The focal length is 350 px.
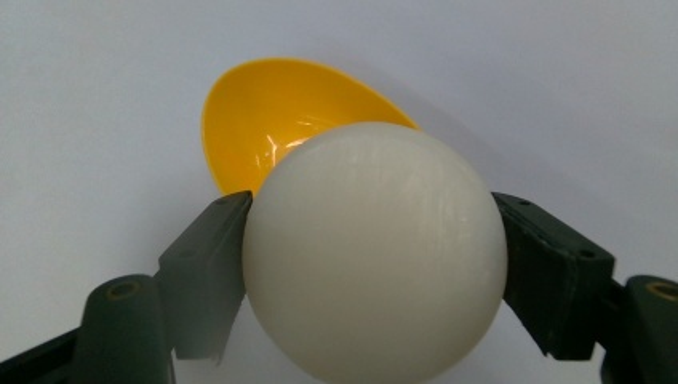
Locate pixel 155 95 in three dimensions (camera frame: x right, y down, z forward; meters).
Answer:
(-0.113, -0.060, 0.214)

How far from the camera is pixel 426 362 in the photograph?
0.08 metres

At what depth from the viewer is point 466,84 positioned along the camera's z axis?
0.650 ft

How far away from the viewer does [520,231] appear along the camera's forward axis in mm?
79

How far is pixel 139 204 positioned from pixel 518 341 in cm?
21.6

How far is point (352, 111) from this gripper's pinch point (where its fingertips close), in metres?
0.06

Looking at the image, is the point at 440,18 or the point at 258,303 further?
the point at 440,18

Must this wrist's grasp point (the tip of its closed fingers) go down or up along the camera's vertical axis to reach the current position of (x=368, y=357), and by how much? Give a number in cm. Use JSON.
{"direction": "down", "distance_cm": 3.0}

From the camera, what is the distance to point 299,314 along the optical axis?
0.08 meters

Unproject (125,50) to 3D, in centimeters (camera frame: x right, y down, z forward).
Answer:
(-13.8, -9.2, 22.4)

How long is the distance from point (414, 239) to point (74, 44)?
0.881ft

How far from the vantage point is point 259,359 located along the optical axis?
0.583 feet

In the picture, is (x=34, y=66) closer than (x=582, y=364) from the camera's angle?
No

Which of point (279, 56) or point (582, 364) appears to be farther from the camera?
point (279, 56)

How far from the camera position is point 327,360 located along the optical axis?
0.256 ft

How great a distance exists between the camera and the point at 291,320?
79mm

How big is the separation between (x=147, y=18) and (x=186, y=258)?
22.8cm

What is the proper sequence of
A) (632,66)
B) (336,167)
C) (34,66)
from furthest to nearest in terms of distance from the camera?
(34,66) → (632,66) → (336,167)

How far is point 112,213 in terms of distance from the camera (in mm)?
201

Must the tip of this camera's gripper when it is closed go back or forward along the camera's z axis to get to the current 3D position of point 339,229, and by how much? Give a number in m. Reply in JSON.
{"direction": "back", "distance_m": 0.038}

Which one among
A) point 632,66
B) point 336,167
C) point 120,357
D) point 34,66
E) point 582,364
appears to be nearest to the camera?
point 120,357

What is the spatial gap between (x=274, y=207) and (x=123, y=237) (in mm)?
161

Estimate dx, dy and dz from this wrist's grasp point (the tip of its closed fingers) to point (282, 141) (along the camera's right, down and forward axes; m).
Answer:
(-0.035, -0.030, 0.049)

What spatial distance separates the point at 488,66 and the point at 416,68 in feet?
0.13

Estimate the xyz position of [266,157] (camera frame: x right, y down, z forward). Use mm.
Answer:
(-33, -15, 158)

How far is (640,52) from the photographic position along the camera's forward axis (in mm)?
193

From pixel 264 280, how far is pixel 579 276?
65mm
